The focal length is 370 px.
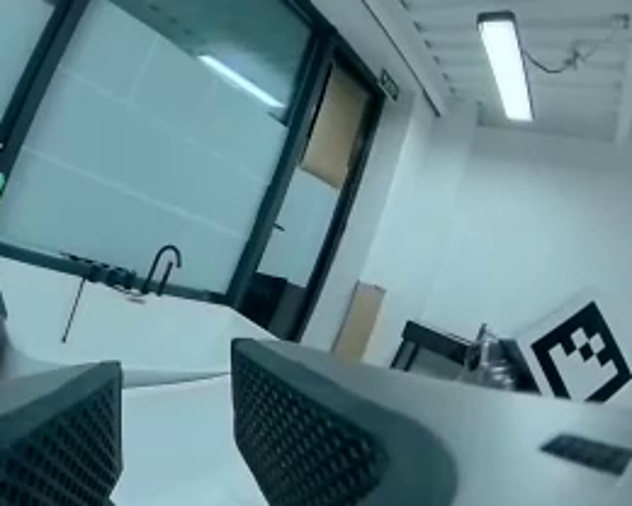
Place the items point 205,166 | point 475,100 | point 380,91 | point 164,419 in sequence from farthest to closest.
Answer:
1. point 475,100
2. point 380,91
3. point 205,166
4. point 164,419

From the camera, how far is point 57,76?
45.05 inches

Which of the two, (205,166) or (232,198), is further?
(232,198)

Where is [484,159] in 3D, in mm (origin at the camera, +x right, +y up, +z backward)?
(1592, 794, -3443)

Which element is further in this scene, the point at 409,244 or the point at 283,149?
the point at 409,244

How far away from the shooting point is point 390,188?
3.079 m

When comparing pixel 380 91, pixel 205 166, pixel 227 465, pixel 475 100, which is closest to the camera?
pixel 227 465

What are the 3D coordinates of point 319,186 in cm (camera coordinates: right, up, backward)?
(3.9, 50.6, -287.0)

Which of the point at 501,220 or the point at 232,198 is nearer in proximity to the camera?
the point at 232,198

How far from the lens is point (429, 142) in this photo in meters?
3.497

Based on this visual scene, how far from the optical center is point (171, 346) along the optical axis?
1.869 meters

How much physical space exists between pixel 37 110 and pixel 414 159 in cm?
294.9

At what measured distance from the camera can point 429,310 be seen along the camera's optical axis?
351.6cm

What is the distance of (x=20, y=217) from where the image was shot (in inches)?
48.47

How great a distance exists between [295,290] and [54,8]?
2579mm

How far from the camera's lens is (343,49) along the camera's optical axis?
8.432ft

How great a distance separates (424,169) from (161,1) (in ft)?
9.045

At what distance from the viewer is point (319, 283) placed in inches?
125.88

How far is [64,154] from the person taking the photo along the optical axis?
4.259ft

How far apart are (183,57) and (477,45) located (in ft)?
7.274

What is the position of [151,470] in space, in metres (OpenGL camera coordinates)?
(-0.391, -0.611, -0.894)

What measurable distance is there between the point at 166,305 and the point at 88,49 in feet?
4.391

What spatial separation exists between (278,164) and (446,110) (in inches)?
79.62
